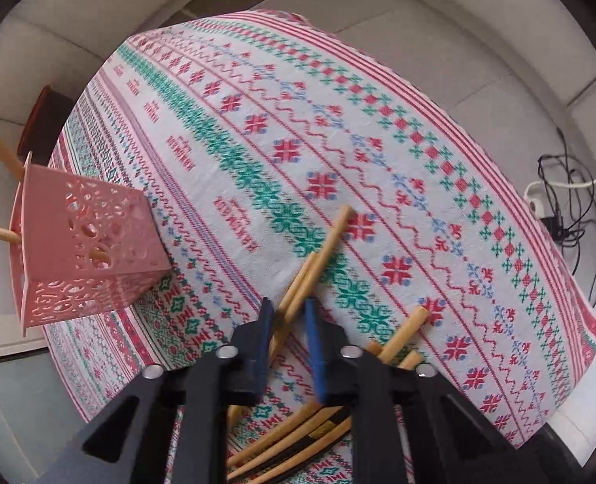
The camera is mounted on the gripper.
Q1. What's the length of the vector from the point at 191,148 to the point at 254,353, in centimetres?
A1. Straight-line distance, the point at 191,148 to the point at 254,353: 12.9 cm.

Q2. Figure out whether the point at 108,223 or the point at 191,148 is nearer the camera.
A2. Comparing the point at 191,148 with the point at 108,223, the nearer to the camera is the point at 108,223.

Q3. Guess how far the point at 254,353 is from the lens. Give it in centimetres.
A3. The point at 254,353 is at a depth of 7.8 cm.

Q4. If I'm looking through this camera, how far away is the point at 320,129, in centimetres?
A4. From where the picture was taken, the point at 320,129 is about 11.7 cm away.

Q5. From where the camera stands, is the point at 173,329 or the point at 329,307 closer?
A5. Of the point at 173,329 and the point at 329,307, the lower depth value goes to the point at 329,307.

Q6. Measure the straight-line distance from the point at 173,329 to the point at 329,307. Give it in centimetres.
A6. The estimated distance from the point at 329,307 to the point at 173,329 is 10.4 cm.

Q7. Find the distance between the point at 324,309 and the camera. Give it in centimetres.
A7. From where the picture was taken, the point at 324,309 is about 11.5 cm away.

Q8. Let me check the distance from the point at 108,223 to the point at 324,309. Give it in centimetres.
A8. Between the point at 108,223 and the point at 324,309, the distance is 12.2 cm.

